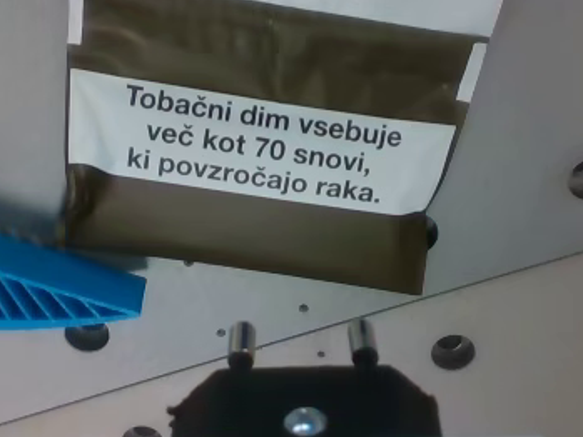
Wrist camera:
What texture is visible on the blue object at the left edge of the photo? It has a row of slanted, parallel ribs with dark gaps between them.
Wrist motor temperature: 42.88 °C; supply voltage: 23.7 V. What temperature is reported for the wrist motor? 42.88 °C
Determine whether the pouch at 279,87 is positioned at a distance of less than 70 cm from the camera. Yes.
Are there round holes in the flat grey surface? Yes, there are several.
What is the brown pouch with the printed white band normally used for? It is normally used for holding tobacco.
